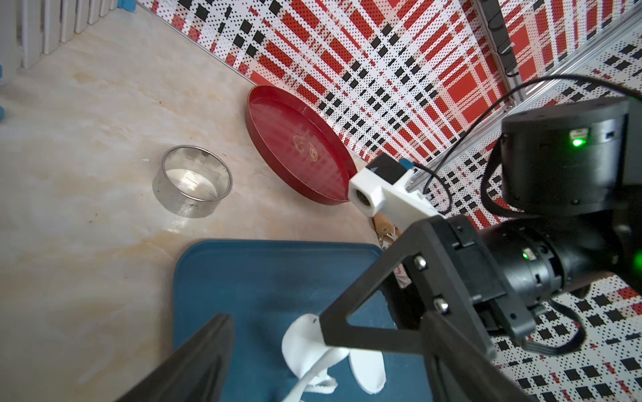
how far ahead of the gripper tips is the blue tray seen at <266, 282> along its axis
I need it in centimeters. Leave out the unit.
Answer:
12
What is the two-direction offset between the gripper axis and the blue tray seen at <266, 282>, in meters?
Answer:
0.07 left / 0.11 down
